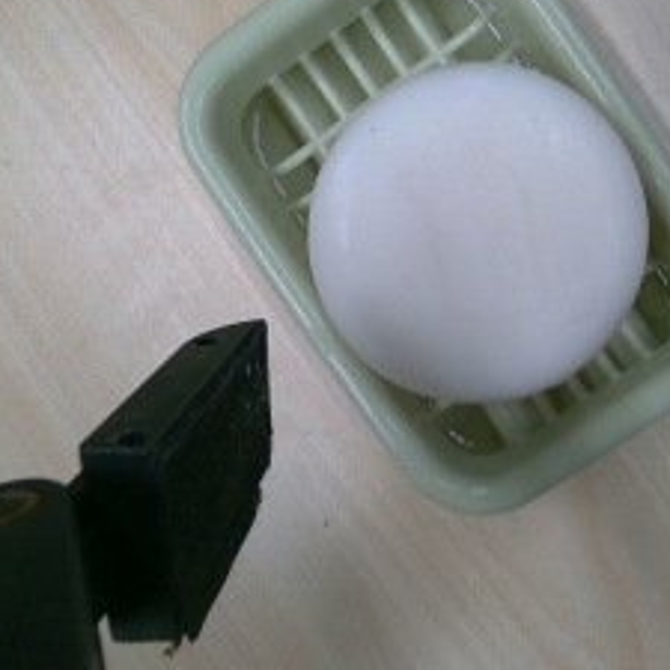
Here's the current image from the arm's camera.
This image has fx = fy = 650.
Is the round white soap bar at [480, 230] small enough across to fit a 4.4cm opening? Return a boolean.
false
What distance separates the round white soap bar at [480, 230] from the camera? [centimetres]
approx. 11.8cm
